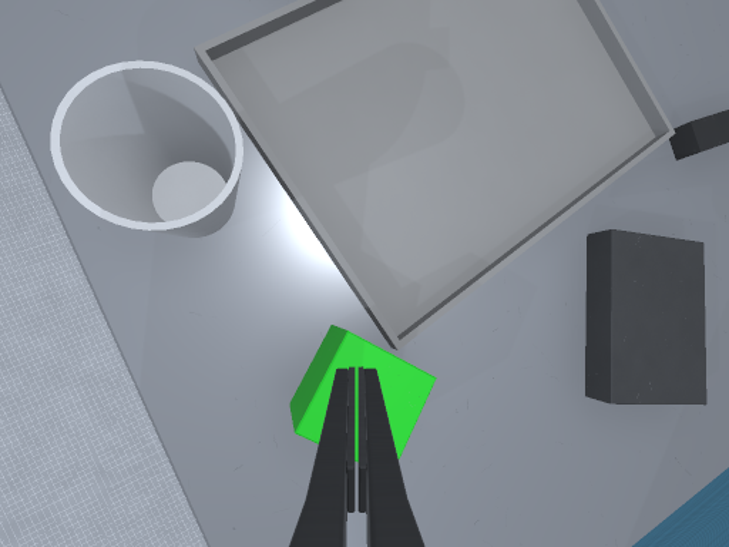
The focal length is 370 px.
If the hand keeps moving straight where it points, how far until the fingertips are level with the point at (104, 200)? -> around 6.4 cm
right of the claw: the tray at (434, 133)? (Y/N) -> Y
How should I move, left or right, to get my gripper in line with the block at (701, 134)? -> right
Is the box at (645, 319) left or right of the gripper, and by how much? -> 20.8 cm right
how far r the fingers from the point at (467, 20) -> around 28.3 cm
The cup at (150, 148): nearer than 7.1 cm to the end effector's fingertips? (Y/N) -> N
